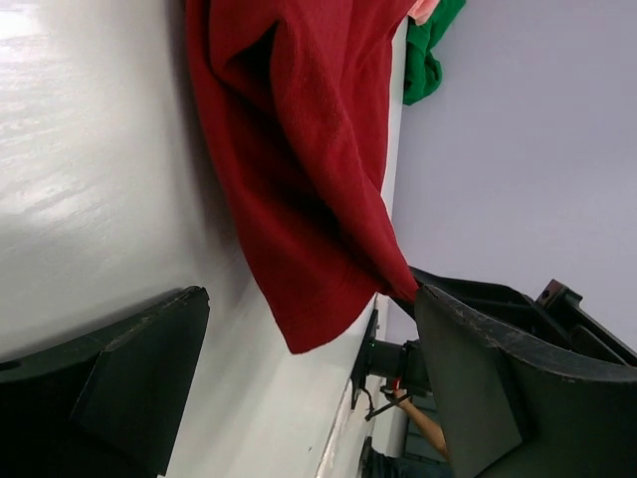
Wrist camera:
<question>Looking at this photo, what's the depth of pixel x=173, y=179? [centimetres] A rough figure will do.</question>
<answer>Approx. 13 centimetres.</answer>
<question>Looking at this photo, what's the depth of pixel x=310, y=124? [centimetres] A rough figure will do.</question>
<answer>Approx. 13 centimetres.</answer>
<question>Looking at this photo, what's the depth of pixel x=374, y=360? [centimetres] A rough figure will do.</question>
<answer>Approx. 67 centimetres.</answer>
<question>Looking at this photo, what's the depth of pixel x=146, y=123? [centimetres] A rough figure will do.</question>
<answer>Approx. 11 centimetres.</answer>
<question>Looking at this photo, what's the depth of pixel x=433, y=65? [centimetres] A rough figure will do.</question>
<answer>Approx. 68 centimetres.</answer>
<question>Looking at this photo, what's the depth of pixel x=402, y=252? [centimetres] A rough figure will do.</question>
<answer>Approx. 92 centimetres.</answer>
